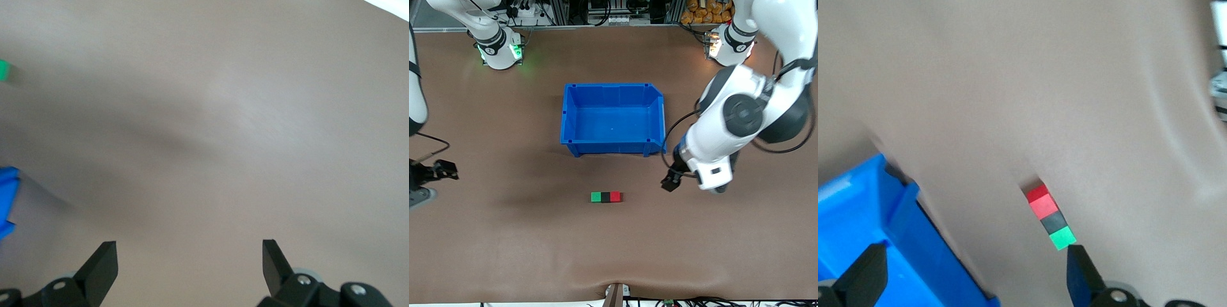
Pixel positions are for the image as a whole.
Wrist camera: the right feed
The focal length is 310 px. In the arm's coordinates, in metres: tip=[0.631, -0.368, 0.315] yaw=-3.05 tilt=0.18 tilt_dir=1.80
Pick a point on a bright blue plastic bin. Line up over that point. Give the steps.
Bright blue plastic bin: at (917, 271)
Spot straight below the gripper: (984, 134)
Gap right in the image ≈ -0.078 m
Gap up in the image ≈ -0.119 m
Image right, in the arm's axes = (cos(yaw), sin(yaw)) = (cos(-3.05), sin(-3.05)) = (-0.996, -0.091)
Image up, in the arm's axes = (-sin(yaw), cos(yaw)) = (0.091, -0.996)
Move = gap right × image right + gap up × image up = -0.078 × (-0.996, -0.091) + (-0.119) × (0.091, -0.996) = (0.067, 0.126) m
Goal = tip + move = (0.631, -0.368) + (0.067, 0.126) = (0.698, -0.242) m
Length of the move = √(0.067² + 0.126²) = 0.143 m
Lined up before the move (within 0.02 m)? 0.143 ≥ 0.02, so no
